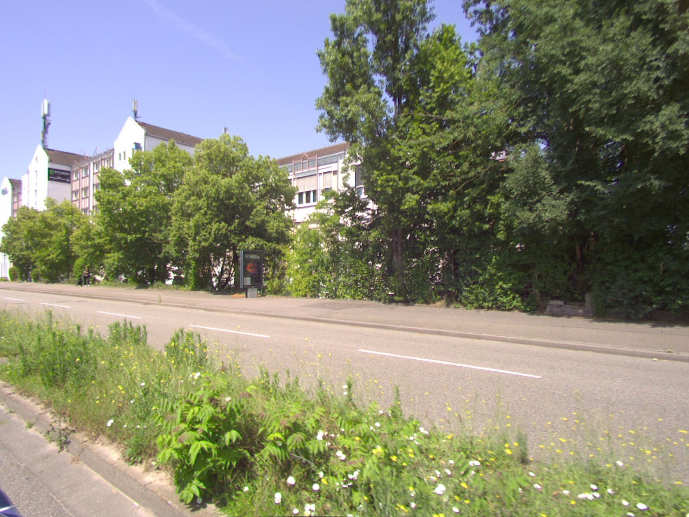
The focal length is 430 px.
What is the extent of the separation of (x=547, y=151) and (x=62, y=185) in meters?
67.0

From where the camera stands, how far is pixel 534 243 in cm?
1414

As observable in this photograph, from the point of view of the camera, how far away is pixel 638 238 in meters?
13.2

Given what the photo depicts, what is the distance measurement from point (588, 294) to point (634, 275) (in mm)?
1904

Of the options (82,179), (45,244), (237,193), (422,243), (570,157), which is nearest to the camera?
(570,157)

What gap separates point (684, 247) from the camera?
12018 mm

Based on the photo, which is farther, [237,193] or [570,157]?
[237,193]

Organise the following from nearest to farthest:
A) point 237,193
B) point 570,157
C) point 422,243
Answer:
point 570,157 < point 422,243 < point 237,193

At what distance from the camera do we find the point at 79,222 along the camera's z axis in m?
41.1

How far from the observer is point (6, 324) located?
6865mm

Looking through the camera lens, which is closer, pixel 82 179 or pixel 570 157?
pixel 570 157

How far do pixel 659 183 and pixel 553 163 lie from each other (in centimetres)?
268

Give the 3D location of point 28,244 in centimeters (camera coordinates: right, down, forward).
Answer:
(-3485, -146, 4486)

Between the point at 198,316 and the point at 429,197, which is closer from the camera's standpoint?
the point at 198,316

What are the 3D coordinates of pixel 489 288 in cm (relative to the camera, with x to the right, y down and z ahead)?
(500, 103, 1533)

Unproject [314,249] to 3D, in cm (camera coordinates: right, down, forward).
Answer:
(-150, -44, 2063)

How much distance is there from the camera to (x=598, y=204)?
12.4m

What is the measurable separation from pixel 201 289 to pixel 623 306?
2243 centimetres

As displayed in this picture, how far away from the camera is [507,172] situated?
1504cm

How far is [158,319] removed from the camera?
13546mm

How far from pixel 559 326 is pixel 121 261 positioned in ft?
89.1

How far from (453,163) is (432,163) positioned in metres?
0.85

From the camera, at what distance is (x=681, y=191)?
11703mm
